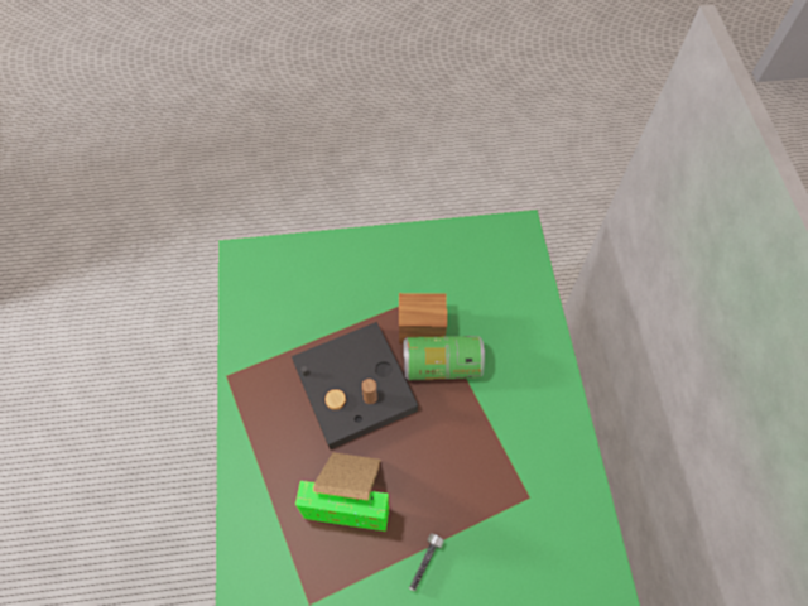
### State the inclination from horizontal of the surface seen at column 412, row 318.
~2°.

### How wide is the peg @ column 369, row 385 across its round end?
~2 centimeters.

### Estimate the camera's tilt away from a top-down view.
~28°.

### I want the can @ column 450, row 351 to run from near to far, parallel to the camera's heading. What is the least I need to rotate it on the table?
~88°.

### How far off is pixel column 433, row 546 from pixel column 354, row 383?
~27 centimeters.

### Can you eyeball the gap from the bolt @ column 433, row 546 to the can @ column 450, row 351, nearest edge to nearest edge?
~23 centimeters.

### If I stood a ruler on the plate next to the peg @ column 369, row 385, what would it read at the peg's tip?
~5 centimeters.

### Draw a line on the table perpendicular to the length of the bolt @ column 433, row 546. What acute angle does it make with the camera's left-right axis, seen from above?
~28°.

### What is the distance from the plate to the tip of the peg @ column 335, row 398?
~1 centimeter.

